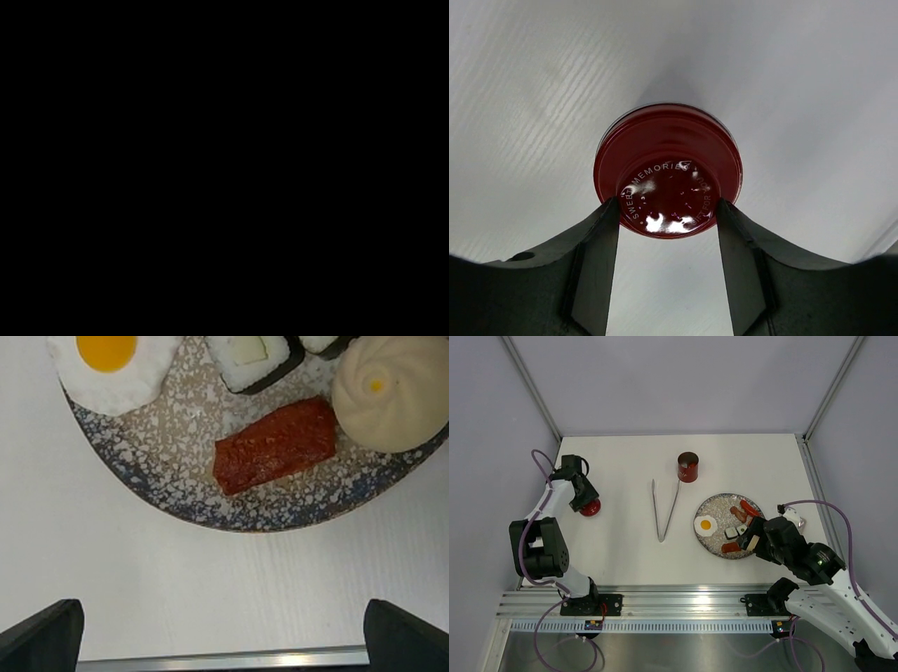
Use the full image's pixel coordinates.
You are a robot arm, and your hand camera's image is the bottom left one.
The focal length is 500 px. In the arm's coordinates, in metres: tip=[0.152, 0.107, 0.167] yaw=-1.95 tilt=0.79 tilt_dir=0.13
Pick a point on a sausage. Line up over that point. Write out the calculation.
Sausage: at (276, 446)
Going straight down, the gripper lands at: (346, 530)
Gap right in the picture: about -0.033 m
Gap up in the picture: about 0.048 m
Picture right, in the arm's axes = (cos(yaw), sin(yaw)) = (cos(-1.95), sin(-1.95)) = (-0.370, -0.929)
Picture up, in the arm's axes = (-sin(yaw), cos(yaw)) = (0.929, -0.370)
Move = gap right * picture right + gap up * picture up = -0.033 * (-0.370, -0.929) + 0.048 * (0.929, -0.370) = (0.057, 0.013) m
Goal = tip + move = (0.152, 0.107) + (0.057, 0.013) = (0.209, 0.120) m
Length of the move = sqrt(0.057^2 + 0.013^2) = 0.058 m
Already lined up (within 0.02 m)? 0.058 >= 0.02, so no
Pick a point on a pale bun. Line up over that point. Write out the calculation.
Pale bun: at (398, 386)
Going straight down, the gripper lands at: (346, 530)
Gap right in the picture: about 0.031 m
Gap up in the picture: about 0.073 m
Picture right, in the arm's axes = (cos(yaw), sin(yaw)) = (cos(-1.95), sin(-1.95)) = (-0.370, -0.929)
Picture up, in the arm's axes = (-sin(yaw), cos(yaw)) = (0.929, -0.370)
Move = gap right * picture right + gap up * picture up = 0.031 * (-0.370, -0.929) + 0.073 * (0.929, -0.370) = (0.056, -0.056) m
Goal = tip + move = (0.152, 0.107) + (0.056, -0.056) = (0.208, 0.051) m
Length of the move = sqrt(0.056^2 + (-0.056)^2) = 0.079 m
Already lined up (within 0.02 m)? 0.079 >= 0.02, so no
